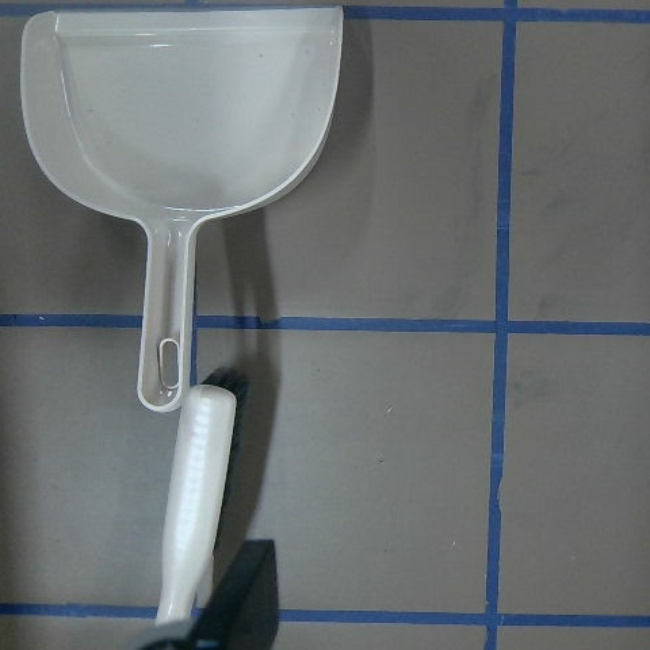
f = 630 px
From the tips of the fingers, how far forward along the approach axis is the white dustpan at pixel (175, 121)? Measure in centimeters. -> 33.8 centimeters
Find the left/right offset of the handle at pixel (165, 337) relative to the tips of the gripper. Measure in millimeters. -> left: 183 millimeters
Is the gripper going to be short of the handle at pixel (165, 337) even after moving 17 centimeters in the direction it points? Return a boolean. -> true
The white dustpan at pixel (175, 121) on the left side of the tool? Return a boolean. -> true
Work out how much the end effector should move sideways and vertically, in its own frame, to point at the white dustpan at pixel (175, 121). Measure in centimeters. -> left: 20.1 centimeters, then up: 18.1 centimeters
